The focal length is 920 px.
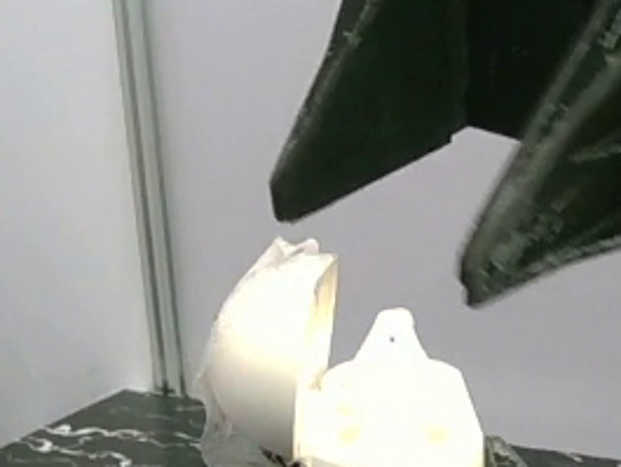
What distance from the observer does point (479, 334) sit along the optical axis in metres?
0.89

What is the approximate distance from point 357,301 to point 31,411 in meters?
0.35

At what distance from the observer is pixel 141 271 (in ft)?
3.51

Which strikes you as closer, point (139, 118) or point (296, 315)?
point (296, 315)

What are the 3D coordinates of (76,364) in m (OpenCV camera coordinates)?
(-0.249, 0.142, 0.997)

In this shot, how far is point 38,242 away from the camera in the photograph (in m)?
0.95

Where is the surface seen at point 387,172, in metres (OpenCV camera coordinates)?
(0.022, -0.017, 0.259)

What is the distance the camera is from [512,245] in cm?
19.0

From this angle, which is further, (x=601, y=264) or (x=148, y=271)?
(x=148, y=271)

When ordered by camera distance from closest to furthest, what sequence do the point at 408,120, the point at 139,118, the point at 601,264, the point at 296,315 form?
1. the point at 296,315
2. the point at 408,120
3. the point at 601,264
4. the point at 139,118

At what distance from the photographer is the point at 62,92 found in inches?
37.88

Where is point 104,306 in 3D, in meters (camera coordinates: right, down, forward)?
(-0.224, 0.082, 1.026)

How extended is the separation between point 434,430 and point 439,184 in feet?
2.57

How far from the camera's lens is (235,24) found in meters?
0.97

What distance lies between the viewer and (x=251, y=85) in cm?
97.2

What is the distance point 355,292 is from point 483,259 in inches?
30.19

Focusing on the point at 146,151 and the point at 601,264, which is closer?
the point at 601,264

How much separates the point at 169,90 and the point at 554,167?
0.87 meters

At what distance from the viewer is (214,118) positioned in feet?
3.29

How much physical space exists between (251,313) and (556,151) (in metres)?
0.09

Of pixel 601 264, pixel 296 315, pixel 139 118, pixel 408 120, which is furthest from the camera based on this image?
pixel 139 118

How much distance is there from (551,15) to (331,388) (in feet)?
0.51

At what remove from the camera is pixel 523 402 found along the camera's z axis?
87.9 cm
